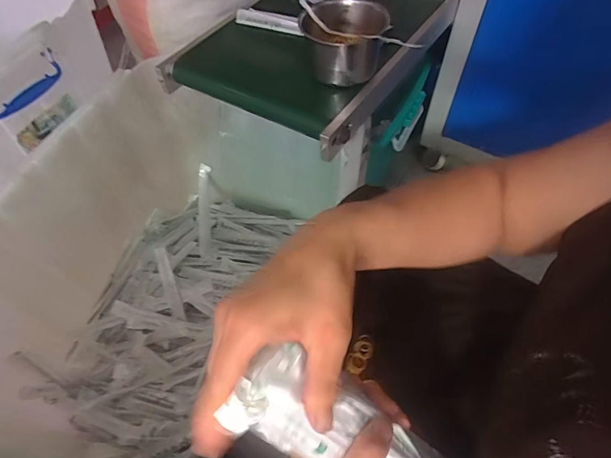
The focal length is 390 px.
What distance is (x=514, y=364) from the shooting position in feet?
0.841

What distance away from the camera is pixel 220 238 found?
3.237ft

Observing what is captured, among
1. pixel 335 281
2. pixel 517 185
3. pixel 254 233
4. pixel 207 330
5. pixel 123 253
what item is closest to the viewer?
pixel 335 281

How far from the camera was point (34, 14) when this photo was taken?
3.392 ft

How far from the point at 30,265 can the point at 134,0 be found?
707 mm

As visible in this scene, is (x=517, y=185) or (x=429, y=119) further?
(x=429, y=119)

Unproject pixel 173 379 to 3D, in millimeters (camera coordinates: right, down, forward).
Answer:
(-235, 269, 691)

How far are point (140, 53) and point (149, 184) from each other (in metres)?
0.497

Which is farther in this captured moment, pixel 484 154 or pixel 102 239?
pixel 484 154

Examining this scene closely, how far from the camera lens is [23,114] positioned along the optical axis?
78.7cm

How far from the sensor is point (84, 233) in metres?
0.743

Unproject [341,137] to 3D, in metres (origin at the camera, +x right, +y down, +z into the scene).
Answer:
(0.052, -0.133, 0.582)

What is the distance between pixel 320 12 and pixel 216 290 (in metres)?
0.527

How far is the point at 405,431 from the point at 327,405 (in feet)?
0.270

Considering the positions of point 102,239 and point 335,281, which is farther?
point 102,239

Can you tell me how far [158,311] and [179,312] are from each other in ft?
0.128

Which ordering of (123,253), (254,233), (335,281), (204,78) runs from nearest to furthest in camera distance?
(335,281) → (204,78) → (123,253) → (254,233)

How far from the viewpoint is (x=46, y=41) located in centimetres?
75.6

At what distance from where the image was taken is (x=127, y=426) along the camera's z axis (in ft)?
2.120

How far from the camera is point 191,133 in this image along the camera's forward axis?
0.898 metres

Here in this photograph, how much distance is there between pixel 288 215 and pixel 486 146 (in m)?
0.521

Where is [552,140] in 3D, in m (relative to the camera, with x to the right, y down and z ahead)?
(0.566, -0.201, 0.913)

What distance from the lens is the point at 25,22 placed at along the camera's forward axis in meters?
1.069
